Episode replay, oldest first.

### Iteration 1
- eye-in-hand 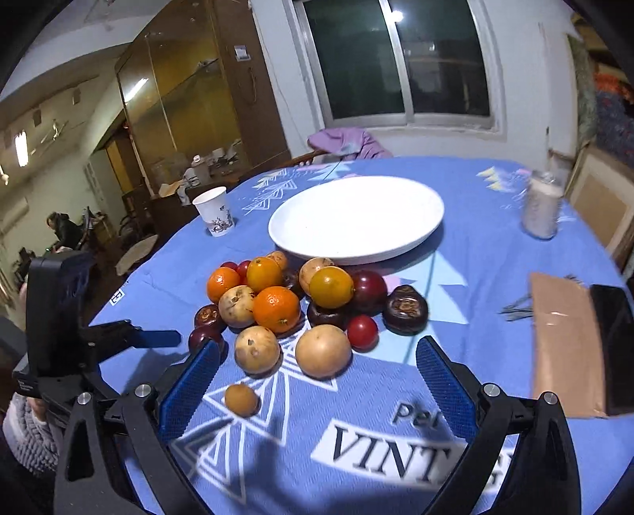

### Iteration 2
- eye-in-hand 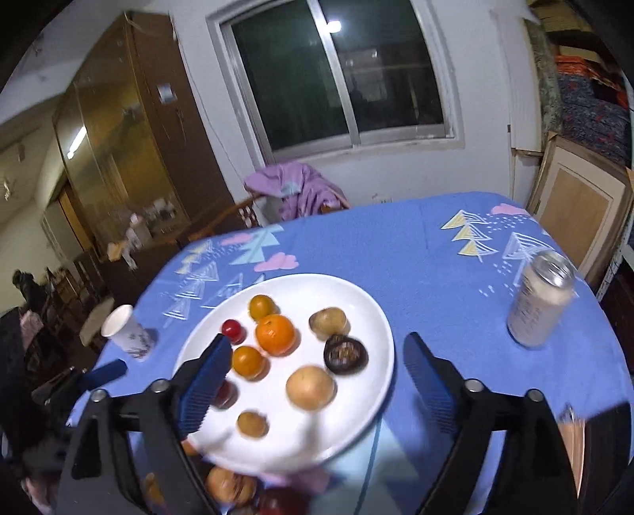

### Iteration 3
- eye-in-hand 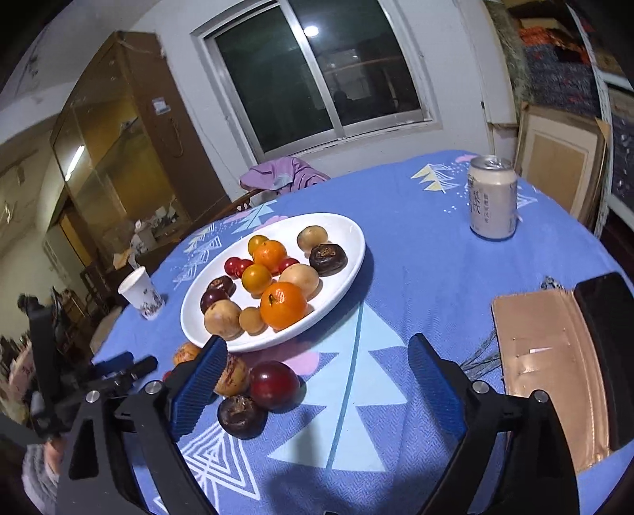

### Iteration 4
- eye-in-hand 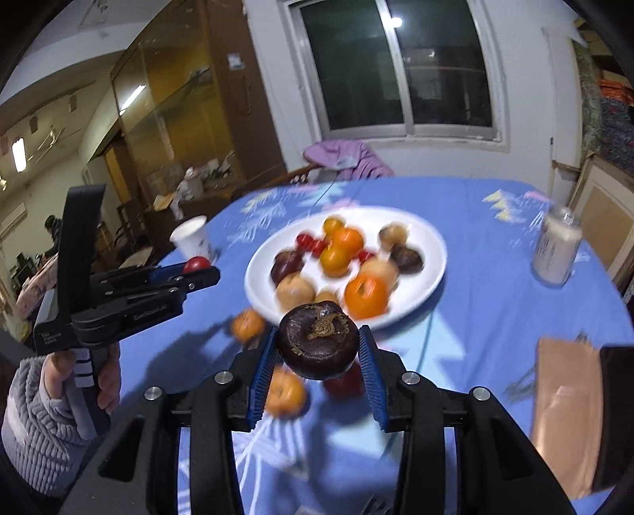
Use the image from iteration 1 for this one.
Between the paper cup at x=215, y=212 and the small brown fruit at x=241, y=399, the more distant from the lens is the paper cup.

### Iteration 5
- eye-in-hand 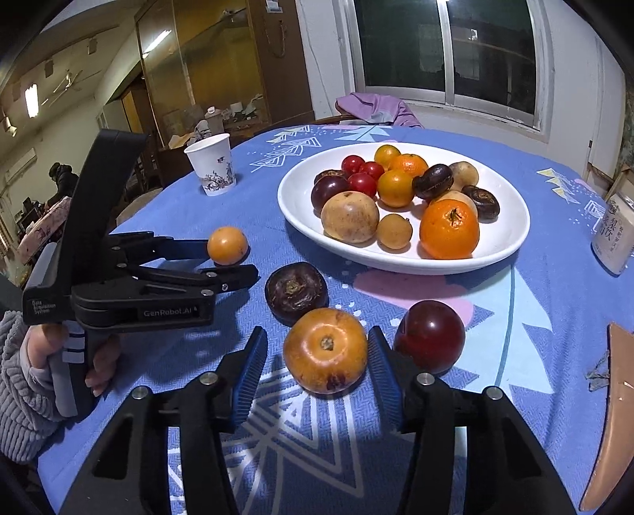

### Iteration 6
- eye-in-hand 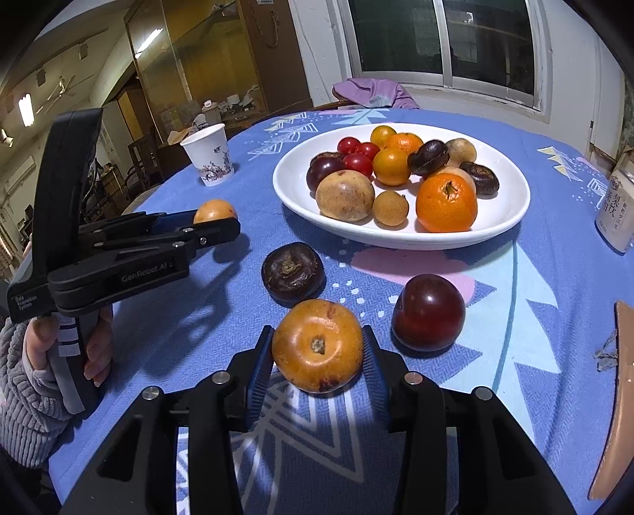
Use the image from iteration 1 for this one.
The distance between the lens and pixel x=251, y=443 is 15 cm.
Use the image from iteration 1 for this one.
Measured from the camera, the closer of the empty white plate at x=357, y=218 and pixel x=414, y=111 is the empty white plate at x=357, y=218.
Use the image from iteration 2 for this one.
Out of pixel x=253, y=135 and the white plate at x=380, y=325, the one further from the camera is pixel x=253, y=135.
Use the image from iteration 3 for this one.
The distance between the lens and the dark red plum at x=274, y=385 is 17 cm.
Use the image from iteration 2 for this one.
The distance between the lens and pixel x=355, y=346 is 23 cm.
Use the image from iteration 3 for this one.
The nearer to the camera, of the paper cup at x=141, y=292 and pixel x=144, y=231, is the paper cup at x=141, y=292.
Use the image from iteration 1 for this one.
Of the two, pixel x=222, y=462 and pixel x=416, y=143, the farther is pixel x=416, y=143.
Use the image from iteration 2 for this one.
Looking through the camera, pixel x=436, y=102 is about 97 cm away.
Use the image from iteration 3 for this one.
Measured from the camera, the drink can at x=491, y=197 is 21 cm away.
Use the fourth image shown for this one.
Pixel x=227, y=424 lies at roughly 6 cm from the camera.
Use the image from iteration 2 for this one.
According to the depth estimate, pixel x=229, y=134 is 118 cm from the camera.
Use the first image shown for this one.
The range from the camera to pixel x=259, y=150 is 128 cm.
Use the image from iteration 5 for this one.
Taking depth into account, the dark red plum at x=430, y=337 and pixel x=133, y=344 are 22 cm apart.
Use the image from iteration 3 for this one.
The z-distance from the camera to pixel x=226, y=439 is 17 cm.
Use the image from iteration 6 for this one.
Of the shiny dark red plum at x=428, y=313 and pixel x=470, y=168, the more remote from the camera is pixel x=470, y=168.
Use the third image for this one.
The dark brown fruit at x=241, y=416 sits 16 cm from the camera.
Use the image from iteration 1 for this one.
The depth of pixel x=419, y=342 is 11 cm.
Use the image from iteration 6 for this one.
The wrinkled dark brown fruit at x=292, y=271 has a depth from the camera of 15 cm.
